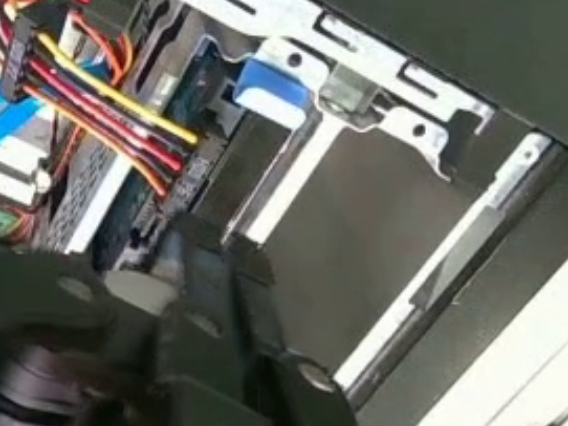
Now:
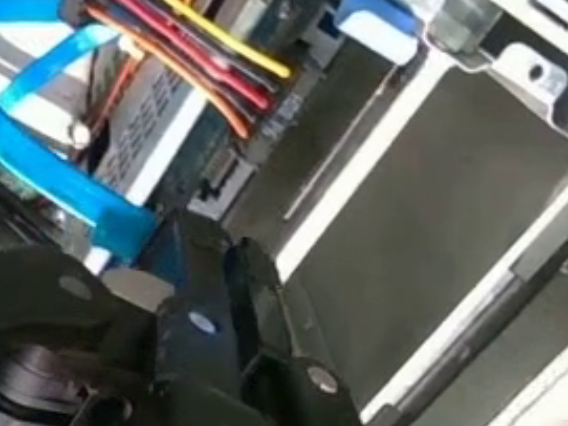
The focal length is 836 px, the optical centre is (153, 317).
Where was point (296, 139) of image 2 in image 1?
[208, 196]
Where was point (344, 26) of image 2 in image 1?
[241, 99]
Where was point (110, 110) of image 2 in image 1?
[68, 157]
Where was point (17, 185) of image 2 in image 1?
out of view
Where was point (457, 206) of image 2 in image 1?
[383, 238]
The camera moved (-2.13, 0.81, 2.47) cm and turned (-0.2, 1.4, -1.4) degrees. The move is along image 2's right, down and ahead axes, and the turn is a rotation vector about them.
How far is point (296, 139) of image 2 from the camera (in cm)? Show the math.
In image 1: (208, 196)
Lens distortion: small
Corrected for the turn = (208, 196) rotated by (0.2, -1.4, 1.4) degrees = (191, 194)
Disparity in x = 191 − 296 = -105 px
Pixels from centre = 191 − 153 = 38 px
Depth = (focal length × move right − pixels from centre × move ahead) ÷ disparity = (836 × (-2.13) − 38 × 2.47) ÷ (-105) = (-1780.68 − 93.86) ÷ (-105) = -1874.54 ÷ (-105) = 17.9 cm
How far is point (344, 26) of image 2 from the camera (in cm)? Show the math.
In image 1: (241, 99)
Lens distortion: small
Corrected for the turn = (241, 99) rotated by (0.2, -1.4, 1.4) degrees = (226, 98)
Disparity in x = 226 − 344 = -118 px
Pixels from centre = 226 − 153 = 73 px
Depth = (focal length × move right − pixels from centre × move ahead) ÷ disparity = (836 × (-2.13) − 73 × 2.47) ÷ (-118) = (-1780.68 − 180.31) ÷ (-118) = -1960.99 ÷ (-118) = 16.6 cm
